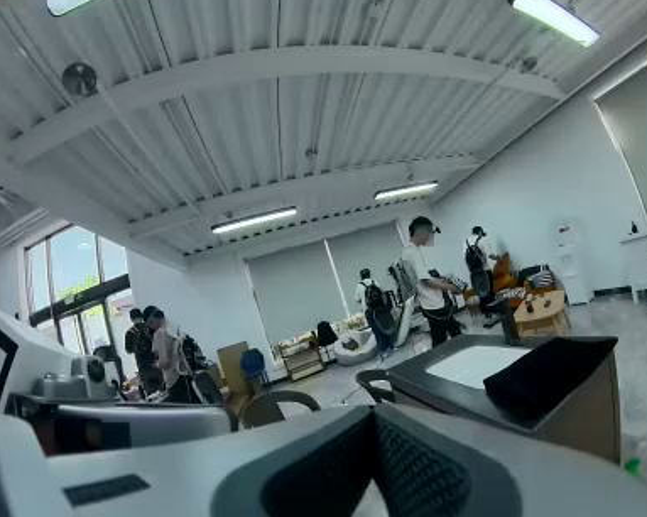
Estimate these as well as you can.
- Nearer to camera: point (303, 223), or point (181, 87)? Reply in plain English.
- Checking point (303, 223) against point (181, 87), the one with less depth is point (181, 87).
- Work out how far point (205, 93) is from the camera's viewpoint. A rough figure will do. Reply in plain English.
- The estimated depth of point (205, 93) from the camera is 1.8 metres.
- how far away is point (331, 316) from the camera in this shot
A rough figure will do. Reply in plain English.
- Along the camera's viewing axis, point (331, 316) is 5.3 metres out.
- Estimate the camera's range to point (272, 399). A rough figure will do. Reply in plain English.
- Point (272, 399) is at a depth of 1.7 metres.
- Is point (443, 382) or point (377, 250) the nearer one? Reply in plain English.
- From the camera's viewpoint, the closer of point (443, 382) and point (377, 250) is point (443, 382).
